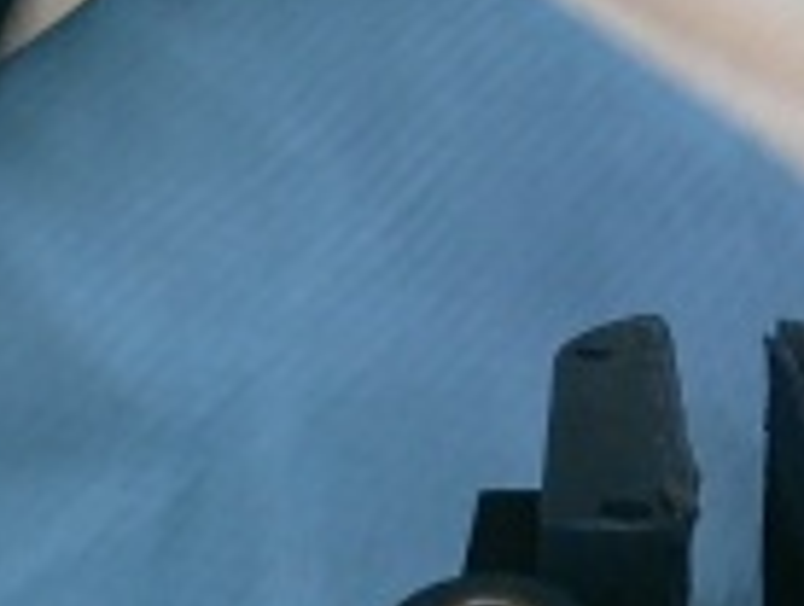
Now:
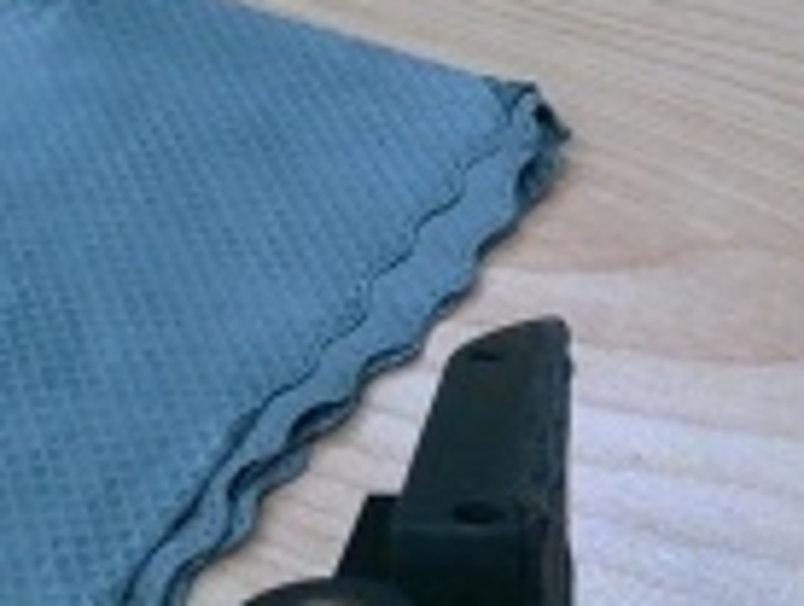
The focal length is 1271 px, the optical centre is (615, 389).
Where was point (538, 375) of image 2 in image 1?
on the gripper
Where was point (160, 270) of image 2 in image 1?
out of view
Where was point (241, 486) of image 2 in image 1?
out of view
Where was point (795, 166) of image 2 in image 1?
out of view
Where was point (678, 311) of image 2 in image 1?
out of view
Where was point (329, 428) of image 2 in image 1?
out of view
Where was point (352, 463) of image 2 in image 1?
out of view
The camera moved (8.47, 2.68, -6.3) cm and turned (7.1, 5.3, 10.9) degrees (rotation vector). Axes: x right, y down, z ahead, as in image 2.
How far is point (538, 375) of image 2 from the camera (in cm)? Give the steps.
Match in image 1: it moves with the camera, so can't triangulate
Depth ≈ 9.2 cm
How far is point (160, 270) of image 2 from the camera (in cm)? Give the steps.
Match in image 1: out of view, so can't triangulate
Depth ≈ 21.1 cm
